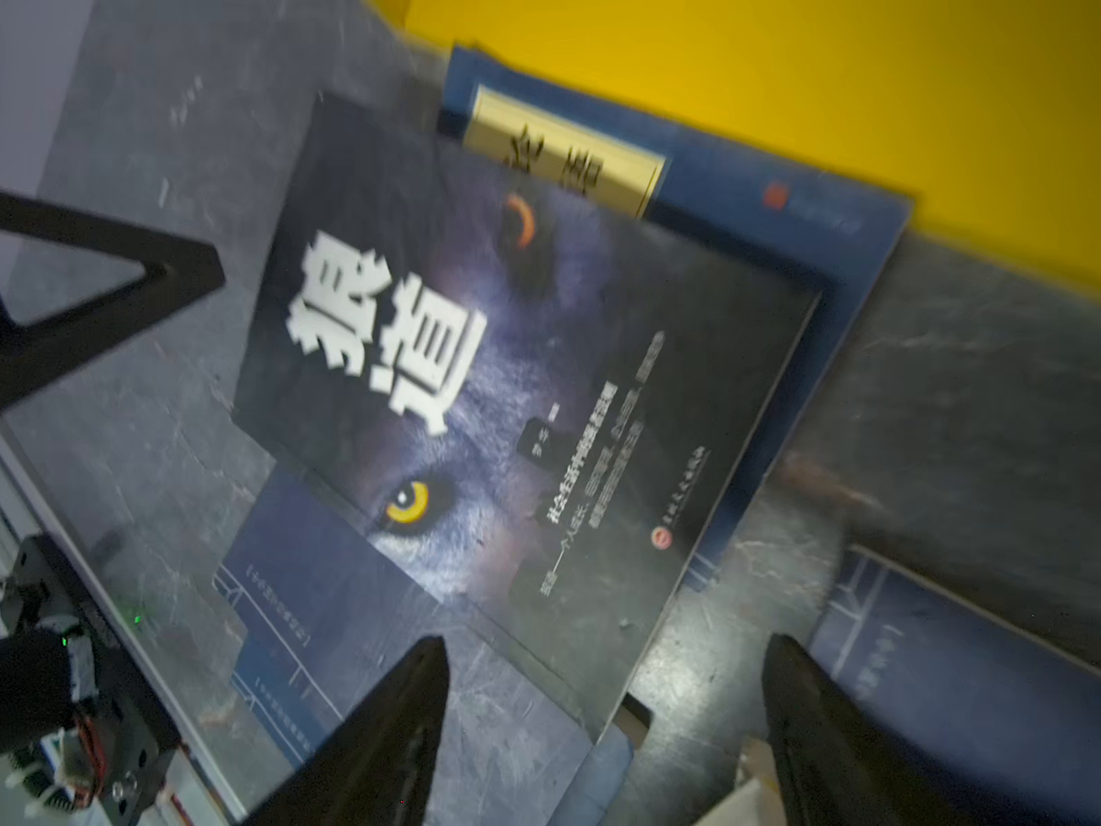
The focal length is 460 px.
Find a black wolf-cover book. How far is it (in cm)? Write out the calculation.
Location: (511, 368)
Opposite edges: (391, 558), (571, 193)
Span in pixels = sqrt((571 - 391)^2 + (558 - 193)^2) = 407 px
Real span: about 14.2 cm
Depth = focal length * real span / span in pixels = 460 * 14.2 / 407 = 16.0 cm
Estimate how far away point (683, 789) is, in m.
0.166
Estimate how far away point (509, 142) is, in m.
0.187
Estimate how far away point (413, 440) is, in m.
0.174
